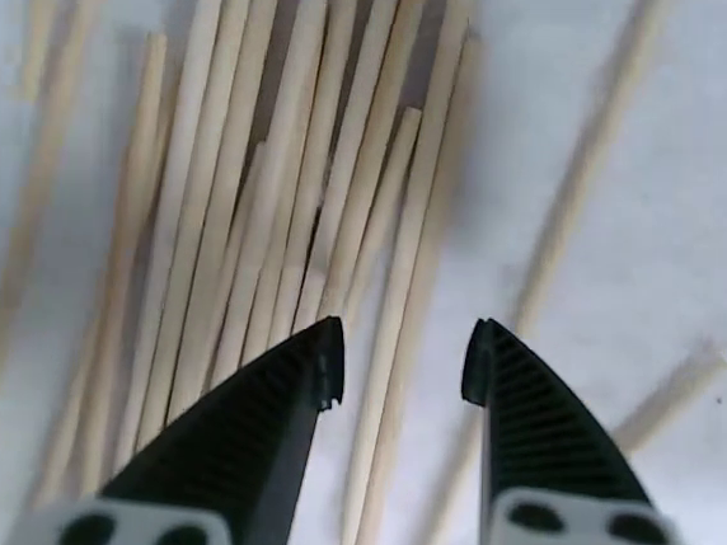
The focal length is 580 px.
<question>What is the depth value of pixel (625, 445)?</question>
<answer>Estimated at 17.1 cm.</answer>
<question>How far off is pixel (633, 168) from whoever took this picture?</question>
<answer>About 15.0 cm from the camera.</answer>
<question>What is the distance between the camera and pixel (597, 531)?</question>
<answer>It's roughly 7.5 cm from the lens.</answer>
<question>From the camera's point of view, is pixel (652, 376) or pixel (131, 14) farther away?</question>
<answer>Pixel (652, 376), I'd say.</answer>
